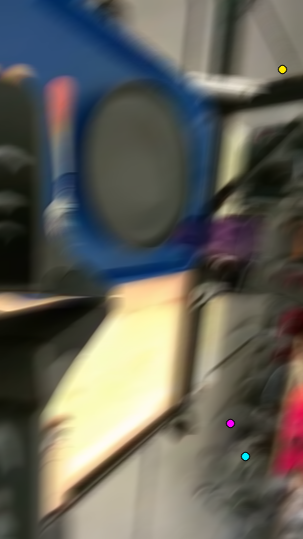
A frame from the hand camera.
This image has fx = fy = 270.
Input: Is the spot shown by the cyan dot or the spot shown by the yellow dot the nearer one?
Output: the spot shown by the yellow dot
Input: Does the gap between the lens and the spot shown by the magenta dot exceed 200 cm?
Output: yes
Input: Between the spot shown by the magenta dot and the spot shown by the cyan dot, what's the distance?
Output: 56.7 cm
